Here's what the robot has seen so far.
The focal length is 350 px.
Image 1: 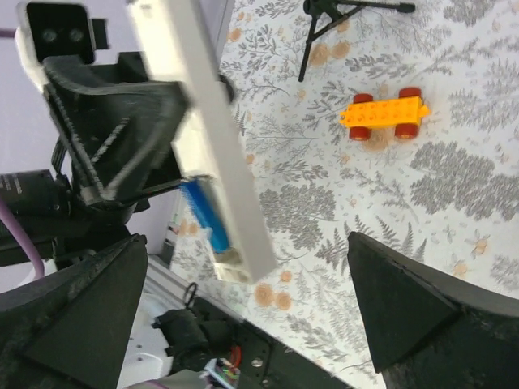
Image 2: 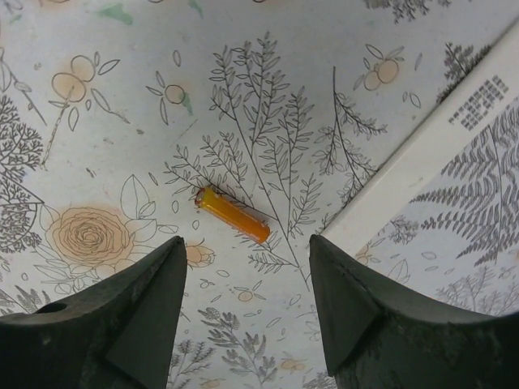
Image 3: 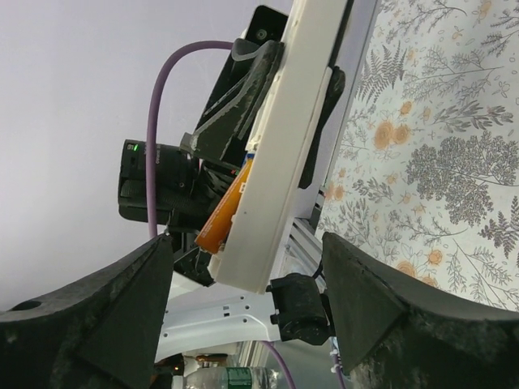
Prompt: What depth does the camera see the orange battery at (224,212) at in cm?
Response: Approx. 14.6 centimeters.

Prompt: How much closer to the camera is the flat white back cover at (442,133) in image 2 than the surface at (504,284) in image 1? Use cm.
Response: 20.8 centimeters.

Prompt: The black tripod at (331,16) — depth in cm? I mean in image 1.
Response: Approx. 53.5 centimeters.

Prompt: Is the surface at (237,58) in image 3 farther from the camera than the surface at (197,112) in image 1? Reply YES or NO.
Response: YES.

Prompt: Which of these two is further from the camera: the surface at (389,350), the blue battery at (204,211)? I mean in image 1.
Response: The blue battery at (204,211).

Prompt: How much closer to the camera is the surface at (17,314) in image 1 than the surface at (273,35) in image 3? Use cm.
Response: 21.5 centimeters.

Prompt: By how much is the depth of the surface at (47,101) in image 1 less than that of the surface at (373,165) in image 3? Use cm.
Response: 35.0 centimeters.

